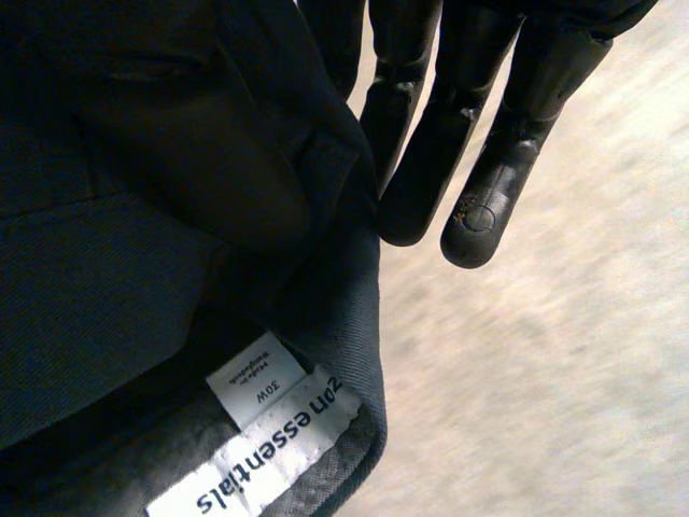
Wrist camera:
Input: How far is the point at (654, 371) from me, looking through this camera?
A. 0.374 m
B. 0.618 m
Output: B
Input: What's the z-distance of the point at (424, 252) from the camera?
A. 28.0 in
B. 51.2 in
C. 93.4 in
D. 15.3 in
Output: A
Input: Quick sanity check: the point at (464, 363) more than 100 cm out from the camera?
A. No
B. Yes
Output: A
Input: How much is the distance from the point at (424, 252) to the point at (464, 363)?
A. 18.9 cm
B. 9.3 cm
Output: A
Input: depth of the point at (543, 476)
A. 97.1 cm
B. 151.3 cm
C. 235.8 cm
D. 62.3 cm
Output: D
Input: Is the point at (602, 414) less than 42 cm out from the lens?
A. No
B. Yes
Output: A
